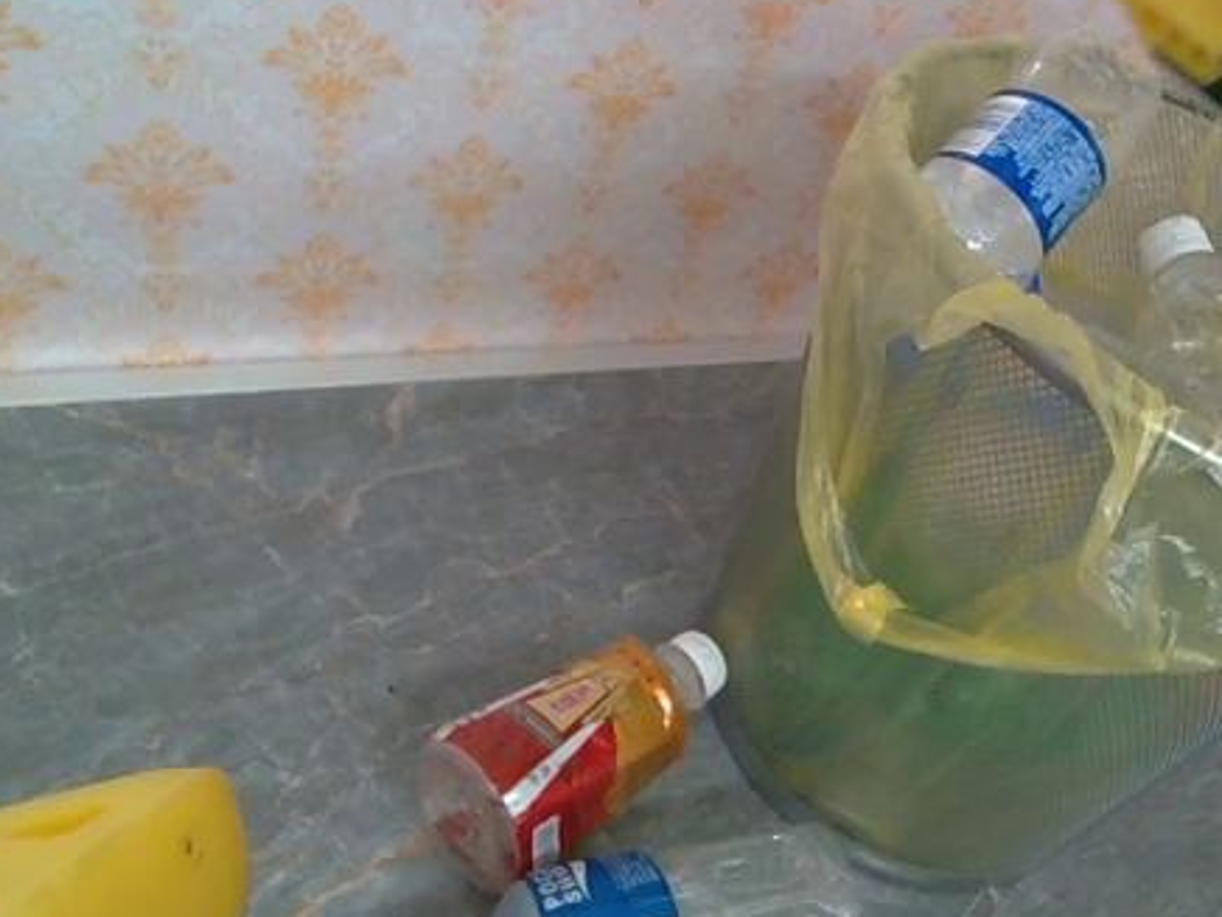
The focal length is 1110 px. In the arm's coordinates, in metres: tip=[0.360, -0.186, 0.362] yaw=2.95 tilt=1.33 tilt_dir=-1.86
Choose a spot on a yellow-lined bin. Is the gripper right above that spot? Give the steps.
Yellow-lined bin: pixel (1083, 705)
Where the gripper would land: below the picture
Error right in the picture ≈ 0.175 m
Error up in the picture ≈ 0.165 m
Picture right, in the arm's axes = (cos(yaw), sin(yaw)) = (cos(2.95), sin(2.95)) = (-0.982, 0.190)
Picture up, in the arm's axes = (-sin(yaw), cos(yaw)) = (-0.190, -0.982)
Move = error right × picture right + error up × picture up = 0.175 × (-0.982, 0.190) + 0.165 × (-0.190, -0.982) = (-0.203, -0.129) m
Goal = tip + move = (0.360, -0.186) + (-0.203, -0.129) = (0.157, -0.315) m
Length of the move = √((-0.203)² + (-0.129)²) = 0.241 m
Lined up (within 0.02 m)? 0.241 ≥ 0.02, so no
